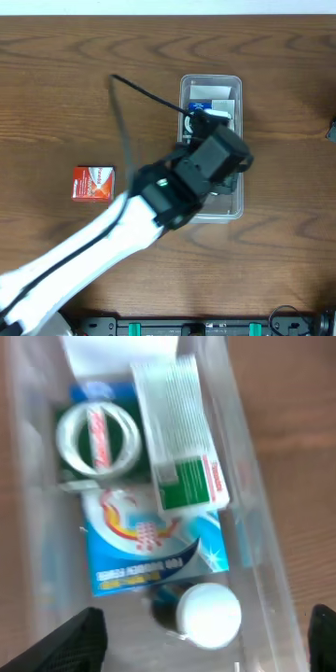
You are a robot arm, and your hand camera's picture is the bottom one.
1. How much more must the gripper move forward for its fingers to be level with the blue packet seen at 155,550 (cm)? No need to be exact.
13 cm
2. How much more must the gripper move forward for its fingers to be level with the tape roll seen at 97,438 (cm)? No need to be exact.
16 cm
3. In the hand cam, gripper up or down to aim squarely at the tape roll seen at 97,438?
Up
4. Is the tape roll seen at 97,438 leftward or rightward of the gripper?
Left
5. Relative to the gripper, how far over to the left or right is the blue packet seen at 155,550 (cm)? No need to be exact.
Left 3 cm
